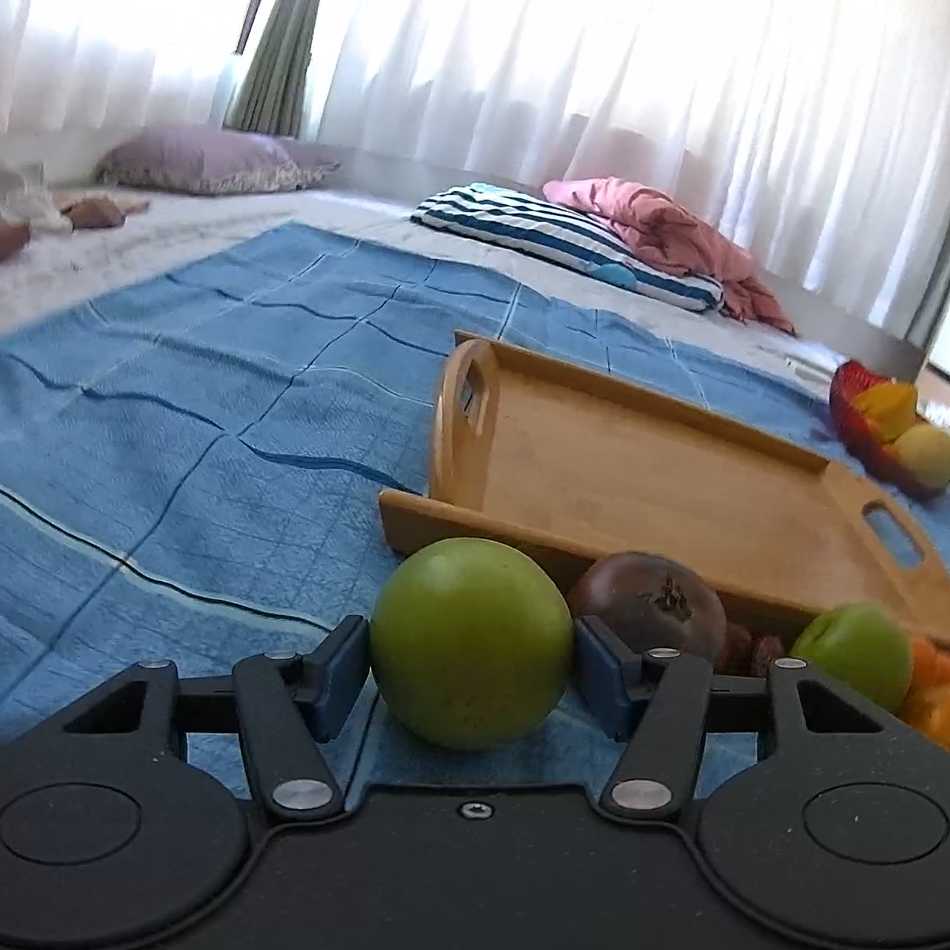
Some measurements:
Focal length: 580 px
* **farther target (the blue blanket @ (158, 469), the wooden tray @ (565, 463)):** The wooden tray.
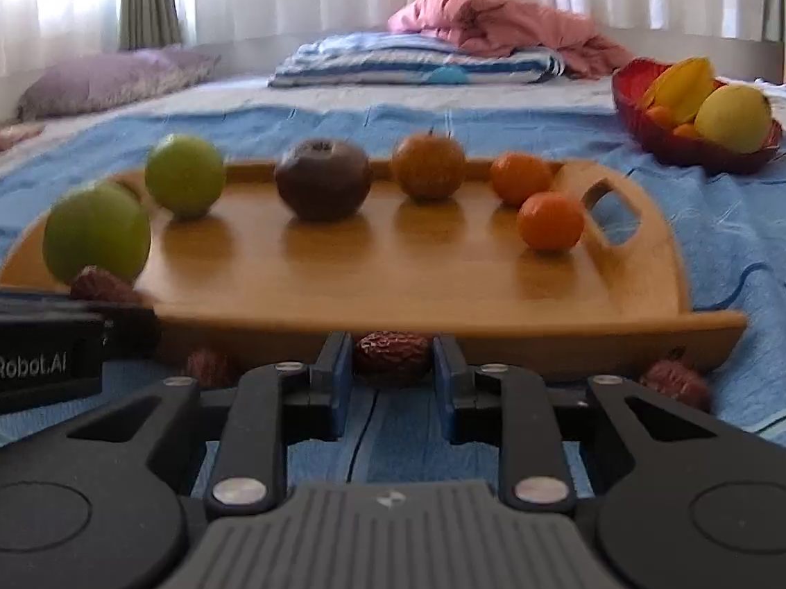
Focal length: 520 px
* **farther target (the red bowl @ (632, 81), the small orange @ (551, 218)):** The red bowl.
